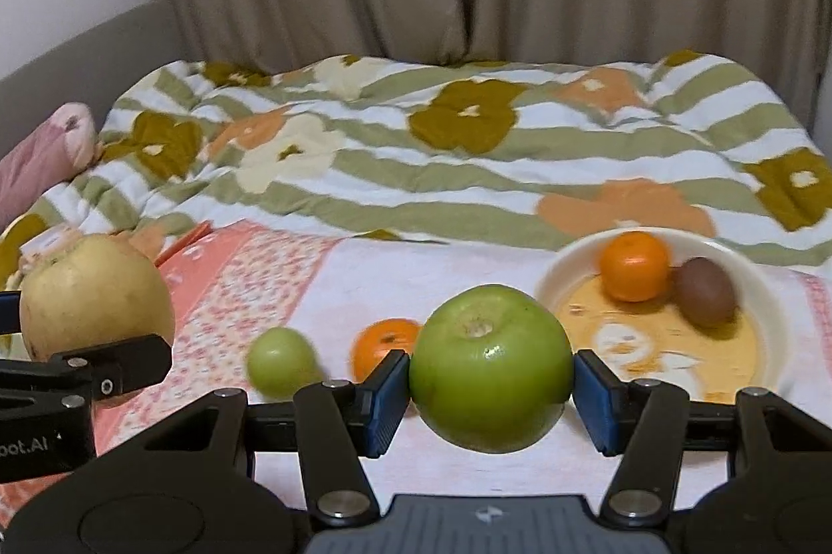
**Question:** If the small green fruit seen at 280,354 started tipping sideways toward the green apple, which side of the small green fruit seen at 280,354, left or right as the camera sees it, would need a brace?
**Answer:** right

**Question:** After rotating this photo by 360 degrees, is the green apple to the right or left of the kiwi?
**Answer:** left

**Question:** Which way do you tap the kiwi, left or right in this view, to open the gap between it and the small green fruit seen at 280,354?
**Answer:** right

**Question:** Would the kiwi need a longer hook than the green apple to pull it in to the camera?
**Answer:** yes

